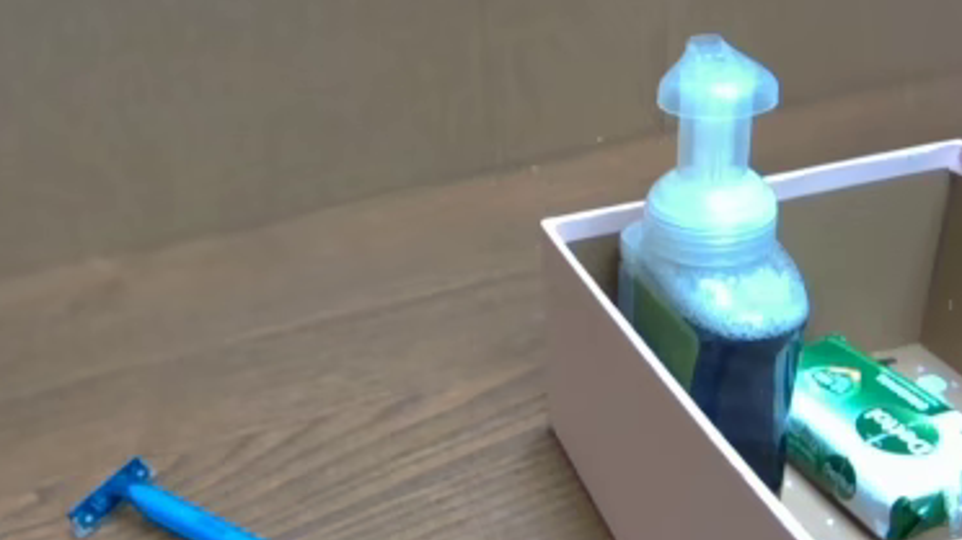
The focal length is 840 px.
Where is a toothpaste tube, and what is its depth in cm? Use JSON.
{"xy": [916, 471], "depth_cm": 29.2}
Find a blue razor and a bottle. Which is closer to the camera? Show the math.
Blue razor: pixel (179, 515), depth ≈ 33.8 cm
Bottle: pixel (715, 295), depth ≈ 27.2 cm
Comparison: 27.2 < 33.8
Closer to the camera: bottle
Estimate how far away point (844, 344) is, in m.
0.351
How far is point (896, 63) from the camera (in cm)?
70.1
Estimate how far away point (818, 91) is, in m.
0.695
